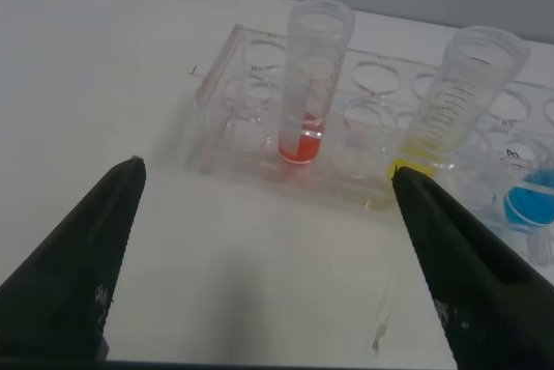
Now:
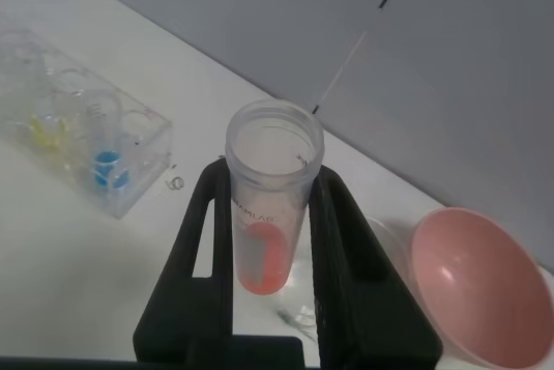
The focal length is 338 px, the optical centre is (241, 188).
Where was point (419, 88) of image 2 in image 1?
out of view
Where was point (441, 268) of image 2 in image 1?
out of view
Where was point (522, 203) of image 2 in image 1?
out of view
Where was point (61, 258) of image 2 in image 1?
hidden
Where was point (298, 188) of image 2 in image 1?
moved
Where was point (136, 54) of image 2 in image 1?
[365, 49]
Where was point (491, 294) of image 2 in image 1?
out of view
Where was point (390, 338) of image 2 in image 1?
on the gripper
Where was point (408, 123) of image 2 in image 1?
out of view
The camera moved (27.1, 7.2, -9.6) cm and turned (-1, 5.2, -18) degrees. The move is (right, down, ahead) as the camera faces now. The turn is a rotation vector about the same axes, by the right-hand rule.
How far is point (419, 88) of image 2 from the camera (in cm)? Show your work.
Same point in image 1: out of view, so can't triangulate
Depth by eye ≈ 35.5 cm
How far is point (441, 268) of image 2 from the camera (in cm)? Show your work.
Same point in image 1: out of view, so can't triangulate
Depth by eye ≈ 36.0 cm
